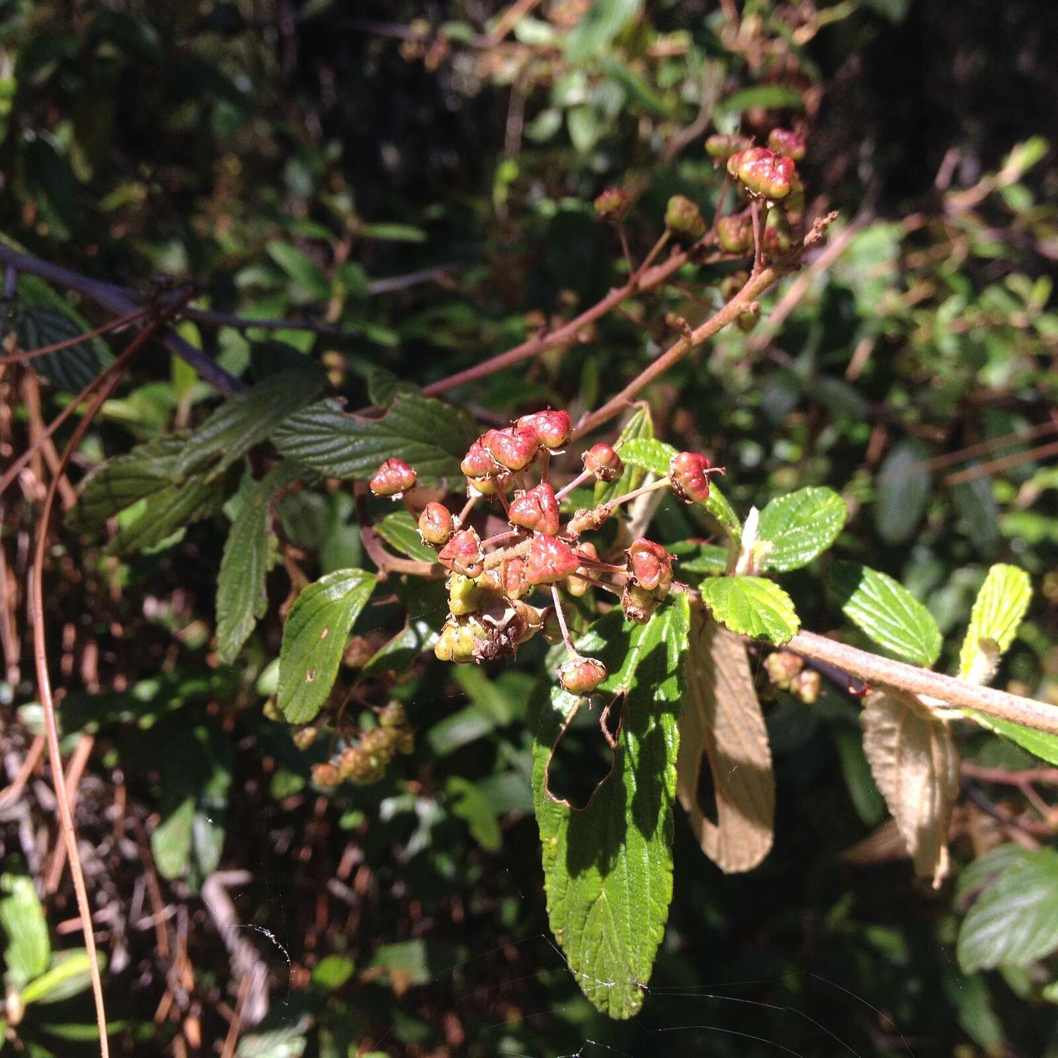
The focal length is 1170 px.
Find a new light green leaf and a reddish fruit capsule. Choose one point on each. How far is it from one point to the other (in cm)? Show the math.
New light green leaf: pixel (619, 814), depth ≈ 14.0 cm
Reddish fruit capsule: pixel (763, 172), depth ≈ 14.1 cm
Offset across the image ≈ 7.9 cm
Depth offset = 14.1 - 14.0 = 0.1 cm
Total distance = √(offset across the image² + depth offset²) = √(7.9² + 0.1²) = 7.9 cm
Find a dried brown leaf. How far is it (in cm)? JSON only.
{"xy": [725, 750], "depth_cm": 15.7}
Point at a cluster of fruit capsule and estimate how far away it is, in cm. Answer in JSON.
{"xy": [539, 543], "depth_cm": 12.6}
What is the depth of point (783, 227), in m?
0.149
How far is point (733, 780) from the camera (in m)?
0.159
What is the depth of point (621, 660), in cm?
14.4
